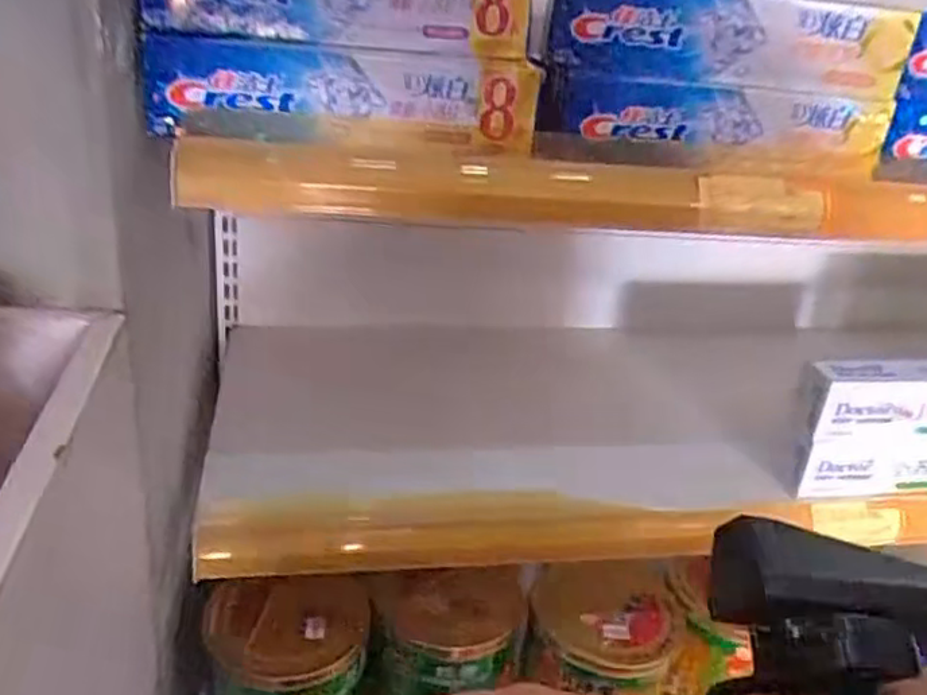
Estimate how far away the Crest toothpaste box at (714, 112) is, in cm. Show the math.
Edge pixels: (537, 108), (882, 146)
Real size ~ 22.9 cm
Size in the image = sqrt((882 - 537)**2 + (146 - 108)**2) = 347 px
Focal length ~ 820 px
Depth = focal length * real size / size in the image = 820 * 22.9 / 347 = 54.1 cm
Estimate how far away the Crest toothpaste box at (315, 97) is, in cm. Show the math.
Edge pixels: (141, 82), (535, 113)
Real size ~ 23.3 cm
Size in the image = sqrt((535 - 141)**2 + (113 - 82)**2) = 395 px
Depth = focal length * real size / size in the image = 820 * 23.3 / 395 = 48.4 cm
